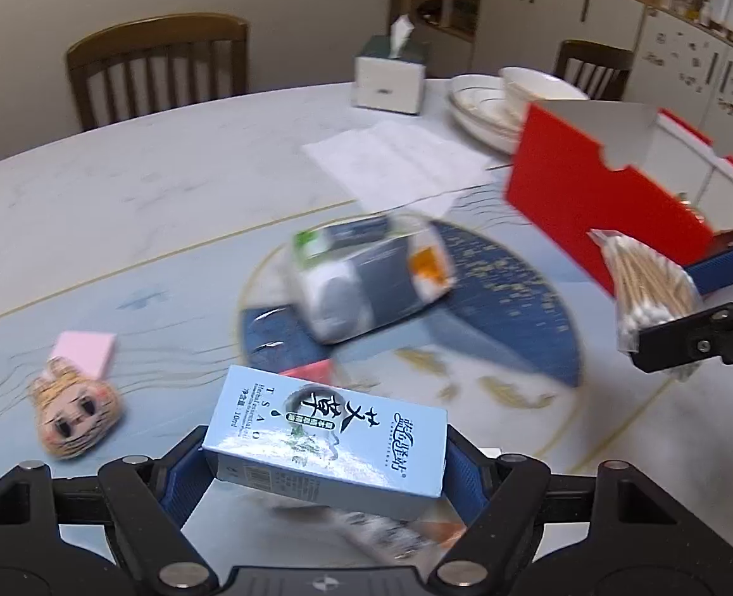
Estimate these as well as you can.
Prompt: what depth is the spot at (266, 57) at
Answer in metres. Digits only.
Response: 1.17

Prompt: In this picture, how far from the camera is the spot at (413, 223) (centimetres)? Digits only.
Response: 31

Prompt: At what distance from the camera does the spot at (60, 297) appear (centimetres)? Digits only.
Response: 30

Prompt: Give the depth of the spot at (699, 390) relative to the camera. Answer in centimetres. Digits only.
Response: 31

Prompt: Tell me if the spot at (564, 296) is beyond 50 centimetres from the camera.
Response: no

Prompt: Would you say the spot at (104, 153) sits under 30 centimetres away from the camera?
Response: no

